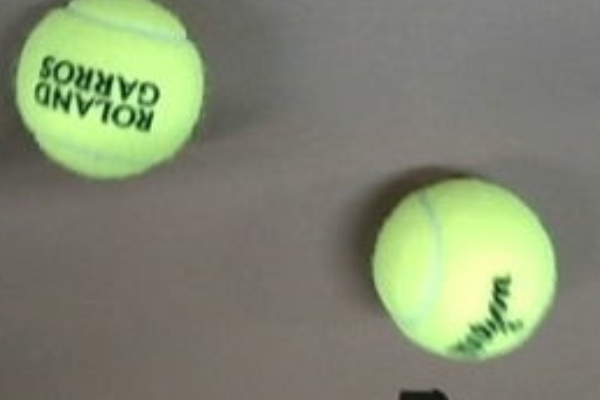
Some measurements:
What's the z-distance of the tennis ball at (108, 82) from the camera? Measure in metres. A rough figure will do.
around 0.30 m
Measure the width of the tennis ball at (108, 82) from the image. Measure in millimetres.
around 65 mm
